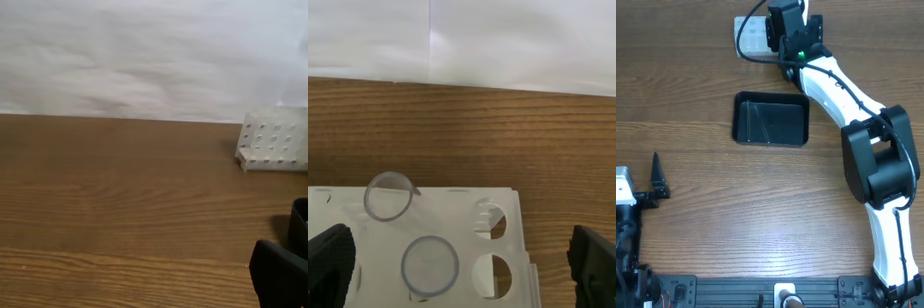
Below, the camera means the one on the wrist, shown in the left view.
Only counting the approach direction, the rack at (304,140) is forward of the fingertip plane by 0.332m.
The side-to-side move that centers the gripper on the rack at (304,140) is 0.287m right.
